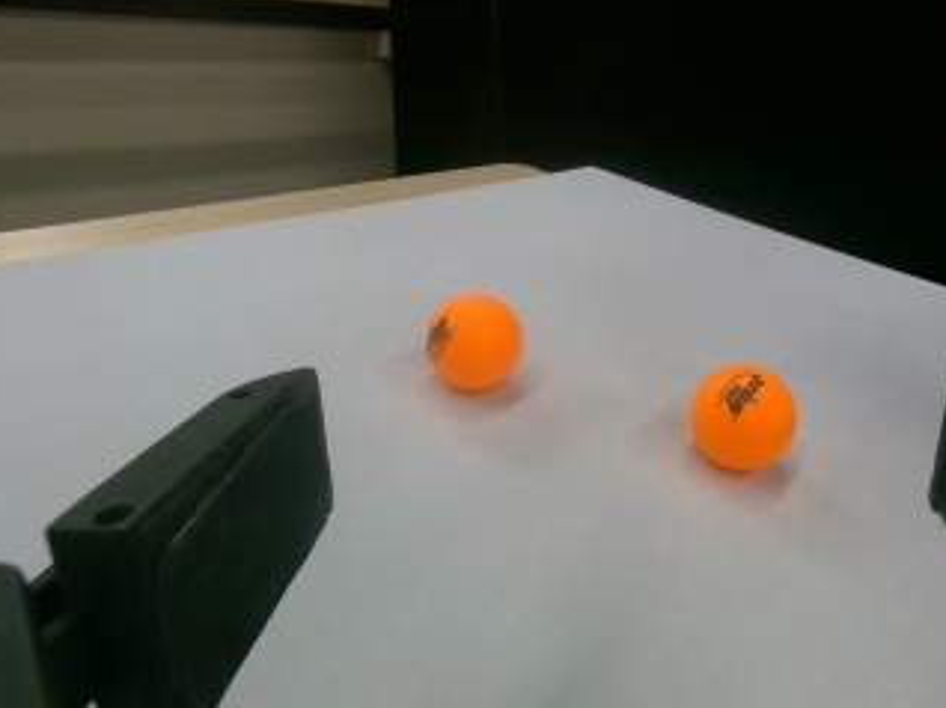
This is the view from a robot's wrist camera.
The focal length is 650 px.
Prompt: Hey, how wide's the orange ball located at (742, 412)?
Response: 3.7 centimetres

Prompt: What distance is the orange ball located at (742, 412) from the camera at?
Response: 22.8 centimetres

